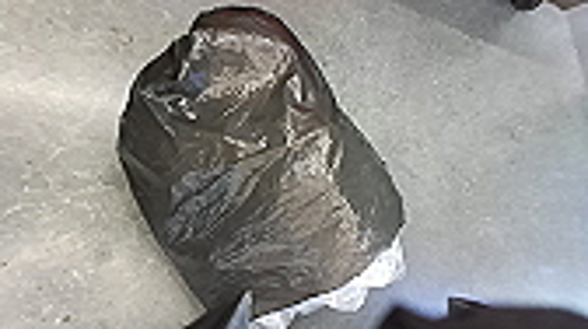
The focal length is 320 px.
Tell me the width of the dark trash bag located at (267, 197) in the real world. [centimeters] Around 24.0 centimeters.
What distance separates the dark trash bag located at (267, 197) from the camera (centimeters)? Around 32.3 centimeters.
